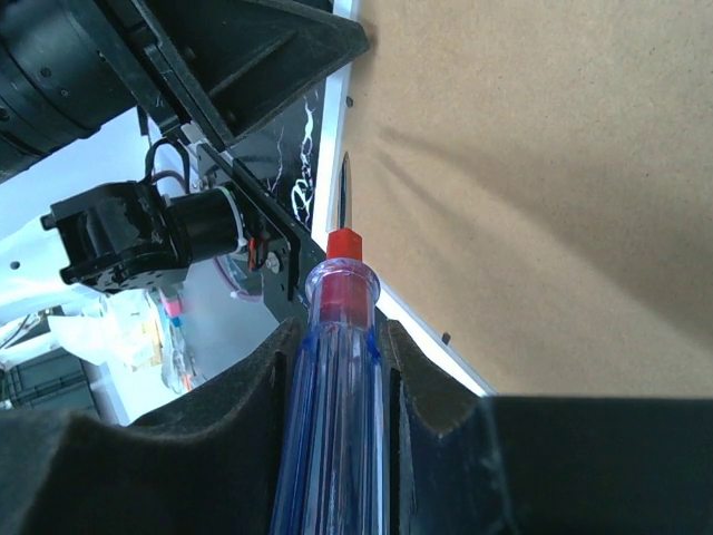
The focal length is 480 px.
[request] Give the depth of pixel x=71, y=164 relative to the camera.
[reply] 63.1 centimeters
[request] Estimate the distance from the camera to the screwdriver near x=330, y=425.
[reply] 10.8 centimeters
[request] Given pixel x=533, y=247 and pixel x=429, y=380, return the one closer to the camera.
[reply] pixel x=429, y=380
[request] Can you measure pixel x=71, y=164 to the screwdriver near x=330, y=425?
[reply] 65.9 centimeters
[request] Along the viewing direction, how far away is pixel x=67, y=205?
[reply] 37.0 centimeters
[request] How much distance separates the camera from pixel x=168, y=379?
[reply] 94.2 centimeters
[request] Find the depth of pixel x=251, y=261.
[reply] 45.6 centimeters
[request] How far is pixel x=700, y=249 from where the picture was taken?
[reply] 14.1 centimeters
